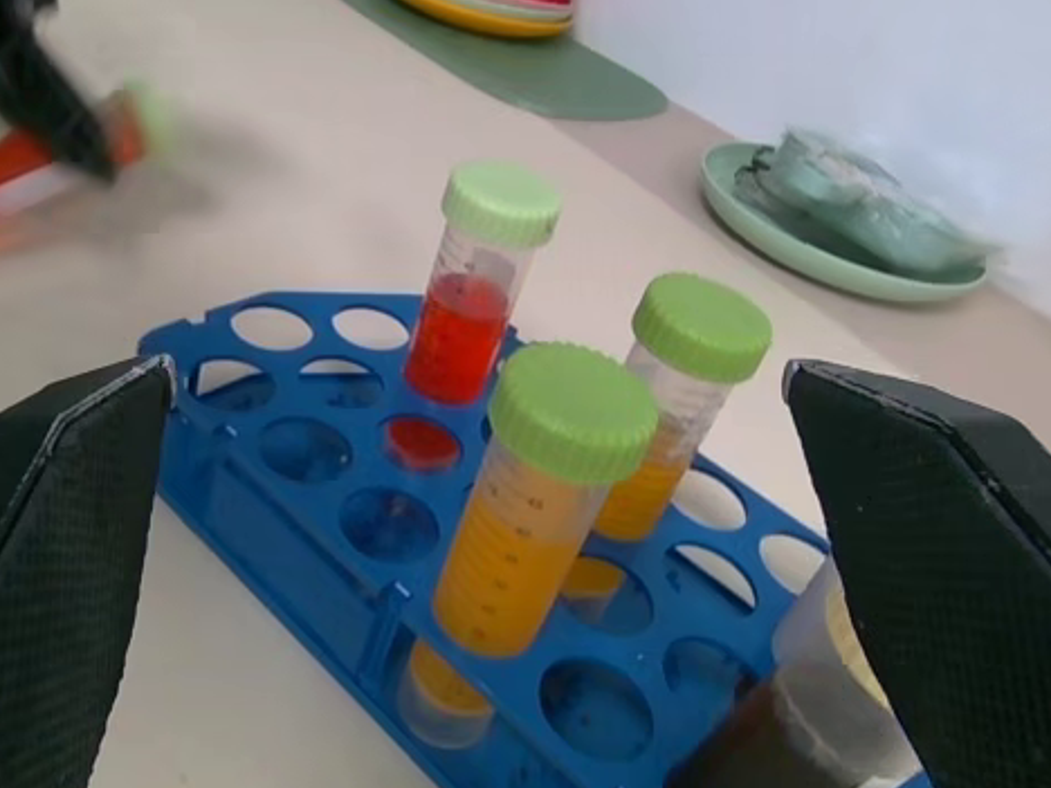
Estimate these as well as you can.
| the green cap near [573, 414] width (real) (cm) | 3.2 |
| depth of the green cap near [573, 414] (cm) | 17.7 |
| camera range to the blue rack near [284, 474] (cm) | 26.2 |
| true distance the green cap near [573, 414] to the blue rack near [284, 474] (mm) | 112 |
